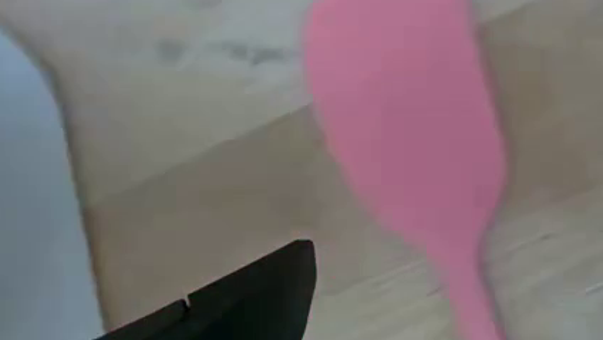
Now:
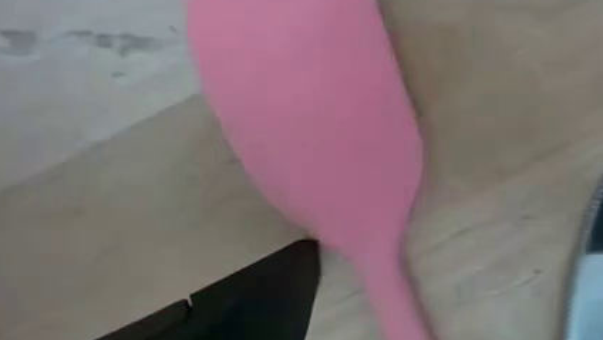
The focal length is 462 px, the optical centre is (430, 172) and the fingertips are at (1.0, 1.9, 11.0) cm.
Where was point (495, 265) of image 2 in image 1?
[569, 271]
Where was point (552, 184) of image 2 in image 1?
out of view
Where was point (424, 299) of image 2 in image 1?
[499, 300]
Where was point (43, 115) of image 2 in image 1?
[180, 118]
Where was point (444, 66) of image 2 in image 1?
[534, 86]
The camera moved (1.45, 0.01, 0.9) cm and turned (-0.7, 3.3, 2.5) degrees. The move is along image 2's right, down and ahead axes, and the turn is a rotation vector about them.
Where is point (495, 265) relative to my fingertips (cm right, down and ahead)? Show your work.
Same point in image 1: (569, 271)
Lens distortion: small
Corrected for the turn = (569, 271) rotated by (0.7, -3.3, -2.5) degrees = (544, 258)
Disparity in x = 544 - 495 = 49 px
Pixels from centre = 544 - 430 = 114 px
Depth = (focal length × move right - pixels from centre × move ahead) / disparity = (462 × 1.45 - 114 × 0.9) / 49 = (669.9 - 102.6) / 49 = 567.3 / 49 = 11.6 cm
Right of the camera = (x - centre x) × depth / focal length = (495 - 430) × 11.6 / 462 = 1.6 cm
Down from the camera = (y - centre y) × depth / focal length = (265 - 172) × 11.6 / 462 = 2.3 cm
Offset = (right, down, depth) - fingertips = (1.6, 2.3, 11.6) - (1.0, 1.9, 11.0) = (0.6, 0.4, 0.6) cm
If I closed now, would that point be between the fingertips? yes
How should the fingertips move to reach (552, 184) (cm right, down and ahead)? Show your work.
Same point in image 1: out of view, so can't triangulate
Estimated depth ≈ 10.7 cm
Right of the camera = (x - centre x) × depth / focal length = (552 - 430) × 10.7 / 462 = 2.8 cm
Down from the camera = (y - centre y) × depth / focal length = (184 - 172) × 10.7 / 462 = 0.3 cm
Offset = (right, down, depth) - fingertips = (2.8, 0.3, 10.7) - (1.0, 1.9, 11.0) = (1.8, -1.6, -0.3) cm
If I closed now, would that point be between the fingertips? maybe
